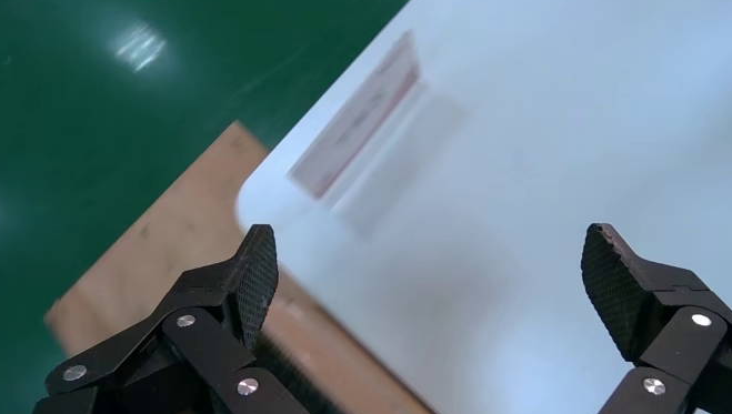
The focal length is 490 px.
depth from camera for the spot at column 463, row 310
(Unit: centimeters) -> 52.8 centimeters
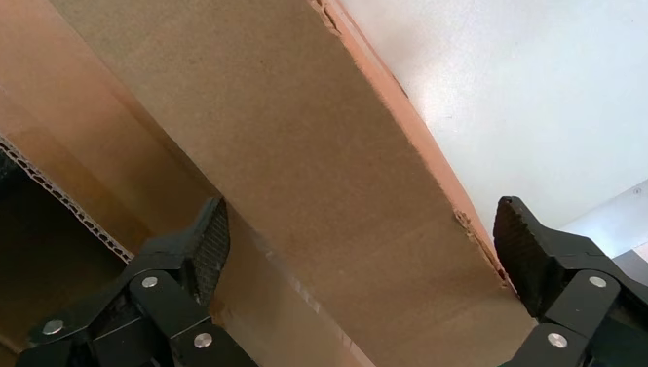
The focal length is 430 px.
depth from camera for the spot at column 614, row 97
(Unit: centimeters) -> 35.4 centimeters
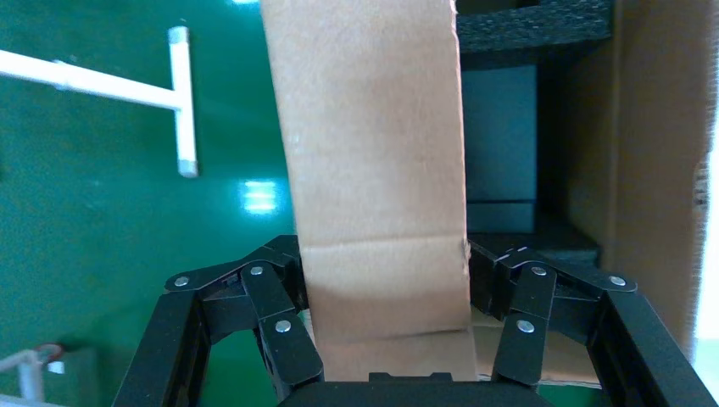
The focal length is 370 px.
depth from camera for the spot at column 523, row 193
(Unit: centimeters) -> 46.6 centimeters
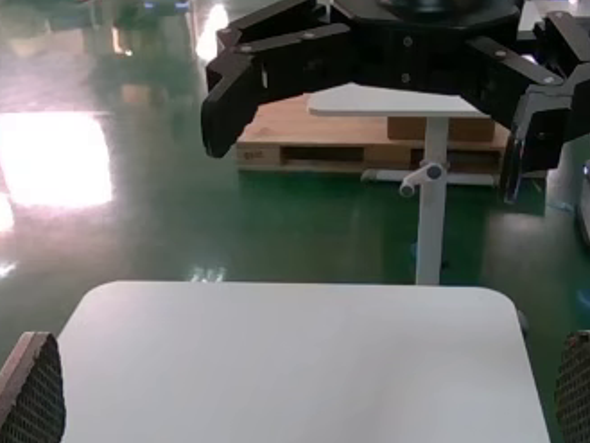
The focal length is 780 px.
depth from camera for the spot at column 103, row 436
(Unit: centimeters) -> 76.1 centimeters
